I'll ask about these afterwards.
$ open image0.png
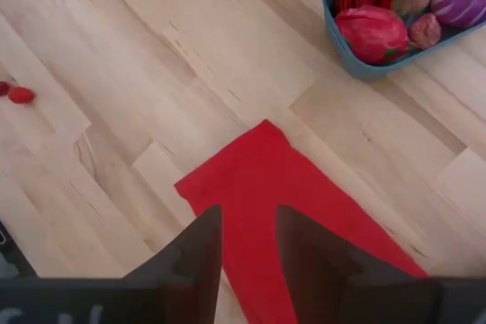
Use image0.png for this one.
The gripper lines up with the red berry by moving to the left.
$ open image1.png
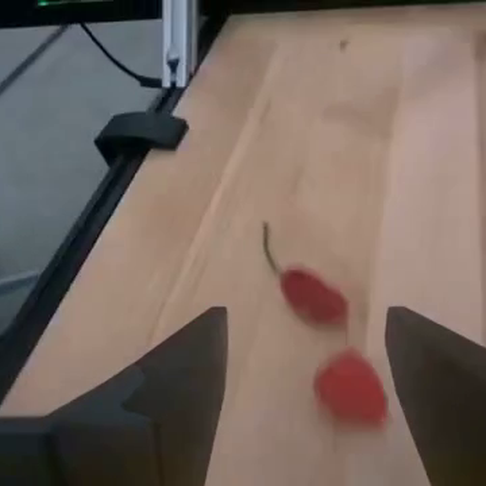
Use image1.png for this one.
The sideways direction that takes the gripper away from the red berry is left.
